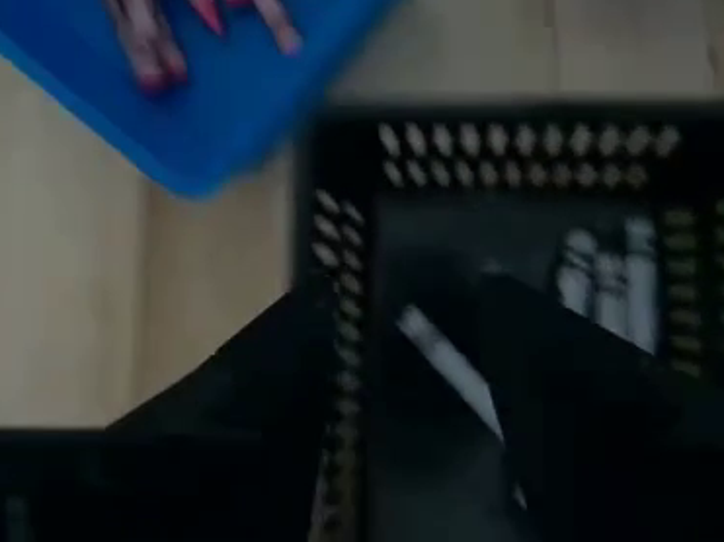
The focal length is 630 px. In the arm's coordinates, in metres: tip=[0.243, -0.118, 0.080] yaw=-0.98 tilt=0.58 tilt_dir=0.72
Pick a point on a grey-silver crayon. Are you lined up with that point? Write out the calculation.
Grey-silver crayon: pixel (453, 367)
Going straight down, the gripper lands at: (418, 320)
Offset right in the picture ~ 0.010 m
Offset up in the picture ~ -0.014 m
Picture right, in the arm's axes = (cos(yaw), sin(yaw)) = (cos(-0.98), sin(-0.98)) = (0.557, -0.830)
Picture up, in the arm's axes = (-sin(yaw), cos(yaw)) = (0.830, 0.557)
Move = offset right * picture right + offset up * picture up = 0.010 * (0.557, -0.830) + (-0.014) * (0.830, 0.557) = (-0.006, -0.016) m
Goal = tip + move = (0.243, -0.118) + (-0.006, -0.016) = (0.237, -0.134) m
Length of the move = sqrt((-0.006)**2 + (-0.016)**2) = 0.017 m
Lined up (within 0.02 m)? 0.017 < 0.02, so yes
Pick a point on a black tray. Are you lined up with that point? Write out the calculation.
Black tray: pixel (551, 151)
Going straight down, the gripper lands at: (418, 320)
Offset right in the picture ~ 0.035 m
Offset up in the picture ~ 0.042 m
Picture right, in the arm's axes = (cos(yaw), sin(yaw)) = (cos(-0.98), sin(-0.98)) = (0.557, -0.830)
Picture up, in the arm's axes = (-sin(yaw), cos(yaw)) = (0.830, 0.557)
Move = offset right * picture right + offset up * picture up = 0.035 * (0.557, -0.830) + 0.042 * (0.830, 0.557) = (0.054, -0.006) m
Goal = tip + move = (0.243, -0.118) + (0.054, -0.006) = (0.297, -0.124) m
Length of the move = sqrt(0.054**2 + (-0.006)**2) = 0.054 m
Lined up (within 0.02 m)? 0.054 >= 0.02, so no
